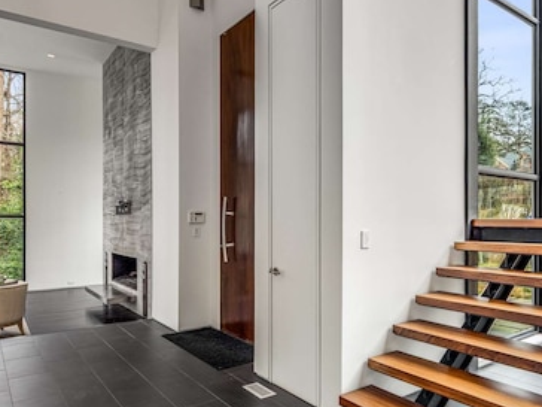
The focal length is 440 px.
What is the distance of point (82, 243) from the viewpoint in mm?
9680

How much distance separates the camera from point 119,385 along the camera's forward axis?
3531mm

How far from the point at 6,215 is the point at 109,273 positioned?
2.92 meters

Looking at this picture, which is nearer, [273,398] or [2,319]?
[273,398]

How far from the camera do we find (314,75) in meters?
3.08

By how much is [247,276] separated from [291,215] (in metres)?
1.53

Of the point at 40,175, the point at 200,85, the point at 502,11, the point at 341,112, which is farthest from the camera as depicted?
the point at 40,175

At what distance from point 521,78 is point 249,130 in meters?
2.99

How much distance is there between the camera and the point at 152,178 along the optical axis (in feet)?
19.2

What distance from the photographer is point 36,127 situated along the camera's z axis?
9.42 meters

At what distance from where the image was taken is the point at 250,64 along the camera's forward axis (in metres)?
4.62

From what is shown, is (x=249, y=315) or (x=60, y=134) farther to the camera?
(x=60, y=134)

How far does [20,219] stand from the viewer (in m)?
9.27

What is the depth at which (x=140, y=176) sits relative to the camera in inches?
251

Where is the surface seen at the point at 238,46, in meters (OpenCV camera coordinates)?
(-0.32, -1.66, 4.86)

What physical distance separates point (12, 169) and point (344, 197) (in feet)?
27.9

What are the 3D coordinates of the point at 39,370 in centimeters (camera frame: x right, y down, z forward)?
(-196, 144, 394)

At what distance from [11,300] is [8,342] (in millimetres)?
909

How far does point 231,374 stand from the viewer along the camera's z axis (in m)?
3.67

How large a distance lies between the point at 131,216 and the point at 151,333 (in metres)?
2.20

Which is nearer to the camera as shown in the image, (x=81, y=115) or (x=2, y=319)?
(x=2, y=319)

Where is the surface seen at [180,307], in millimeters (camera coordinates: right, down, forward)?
(-1003, 1195, 5092)

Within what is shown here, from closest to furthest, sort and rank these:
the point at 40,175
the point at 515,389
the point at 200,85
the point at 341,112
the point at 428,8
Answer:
the point at 515,389 → the point at 341,112 → the point at 428,8 → the point at 200,85 → the point at 40,175
